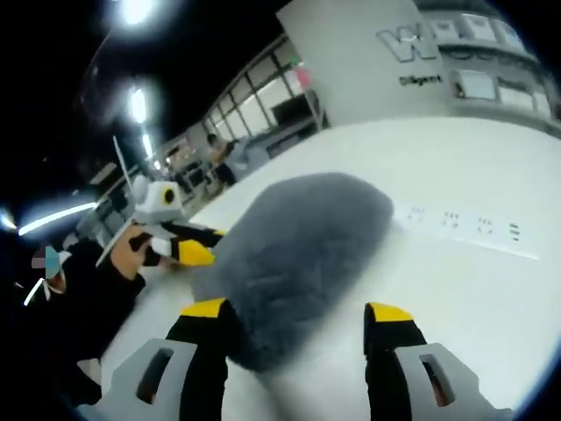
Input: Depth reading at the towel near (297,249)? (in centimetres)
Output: Its depth is about 13 cm.
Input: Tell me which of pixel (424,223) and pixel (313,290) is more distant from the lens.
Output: Farther: pixel (424,223)
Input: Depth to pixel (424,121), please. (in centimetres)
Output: 45 cm.
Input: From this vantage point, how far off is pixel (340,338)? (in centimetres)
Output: It's 11 cm away.
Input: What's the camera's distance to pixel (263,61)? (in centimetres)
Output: About 285 cm.
